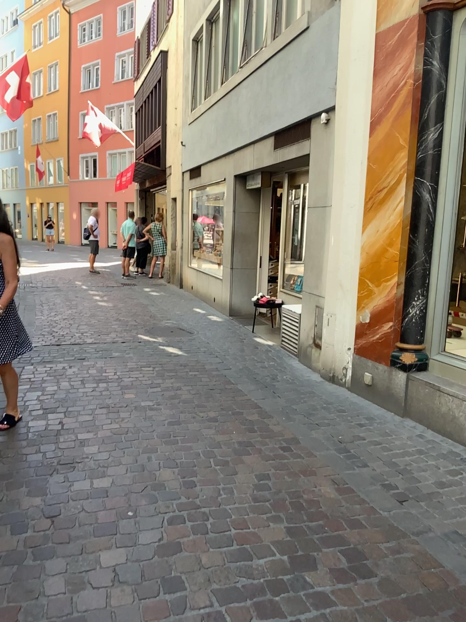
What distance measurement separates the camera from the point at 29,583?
6.72ft

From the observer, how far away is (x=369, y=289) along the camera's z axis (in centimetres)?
430

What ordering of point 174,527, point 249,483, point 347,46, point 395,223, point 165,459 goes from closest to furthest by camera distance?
1. point 174,527
2. point 249,483
3. point 165,459
4. point 395,223
5. point 347,46

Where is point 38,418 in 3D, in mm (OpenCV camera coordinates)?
(-1396, 777, 3703)

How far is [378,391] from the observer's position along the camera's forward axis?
14.1ft

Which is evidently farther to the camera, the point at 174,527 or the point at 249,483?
the point at 249,483

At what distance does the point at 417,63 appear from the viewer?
3.87m

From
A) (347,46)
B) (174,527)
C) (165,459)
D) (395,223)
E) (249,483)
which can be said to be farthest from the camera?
(347,46)

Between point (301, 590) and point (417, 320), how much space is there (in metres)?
2.63

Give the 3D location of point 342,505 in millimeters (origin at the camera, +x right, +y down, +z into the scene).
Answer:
(566, 1024, 2705)

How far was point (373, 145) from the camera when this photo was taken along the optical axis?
4164mm

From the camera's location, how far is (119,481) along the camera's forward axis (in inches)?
112

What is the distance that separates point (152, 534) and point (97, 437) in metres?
1.19

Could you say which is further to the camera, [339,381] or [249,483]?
[339,381]

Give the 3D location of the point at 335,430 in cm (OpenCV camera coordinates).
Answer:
(73, 88, 376)

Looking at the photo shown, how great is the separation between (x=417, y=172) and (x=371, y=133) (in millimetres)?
511

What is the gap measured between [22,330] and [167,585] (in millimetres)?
2102

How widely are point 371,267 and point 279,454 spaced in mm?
1808

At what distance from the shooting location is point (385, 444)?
352 cm

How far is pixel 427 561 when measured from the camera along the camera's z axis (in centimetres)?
228

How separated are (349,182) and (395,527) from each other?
296cm

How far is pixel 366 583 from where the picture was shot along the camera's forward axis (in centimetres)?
210

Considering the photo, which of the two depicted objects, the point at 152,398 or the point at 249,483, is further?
the point at 152,398
